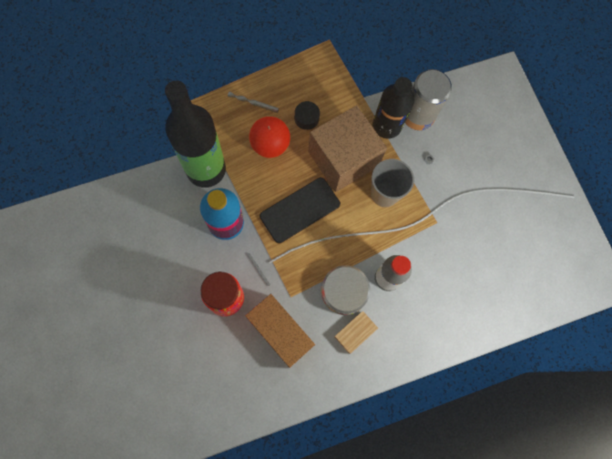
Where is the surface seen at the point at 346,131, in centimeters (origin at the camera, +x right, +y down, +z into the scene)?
(7.2, -17.3, 99.1)

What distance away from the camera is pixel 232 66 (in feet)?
6.043

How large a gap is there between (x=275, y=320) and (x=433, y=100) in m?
0.470

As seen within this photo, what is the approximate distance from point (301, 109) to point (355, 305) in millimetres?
386

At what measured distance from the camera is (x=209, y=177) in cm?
100.3

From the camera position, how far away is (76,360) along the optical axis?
0.966 metres

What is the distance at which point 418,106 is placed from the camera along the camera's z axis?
1011 mm

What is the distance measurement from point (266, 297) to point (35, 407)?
43.0 cm

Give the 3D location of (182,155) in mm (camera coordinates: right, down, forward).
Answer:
(-199, -120, 904)

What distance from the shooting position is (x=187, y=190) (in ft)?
3.445

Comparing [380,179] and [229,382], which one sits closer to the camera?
[229,382]

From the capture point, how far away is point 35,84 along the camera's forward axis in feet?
5.909

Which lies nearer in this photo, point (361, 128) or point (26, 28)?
point (361, 128)

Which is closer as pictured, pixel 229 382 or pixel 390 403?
pixel 229 382

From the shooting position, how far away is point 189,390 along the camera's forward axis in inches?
37.79

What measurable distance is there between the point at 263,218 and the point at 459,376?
35.38 inches

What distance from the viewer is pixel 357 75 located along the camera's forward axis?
72.81 inches
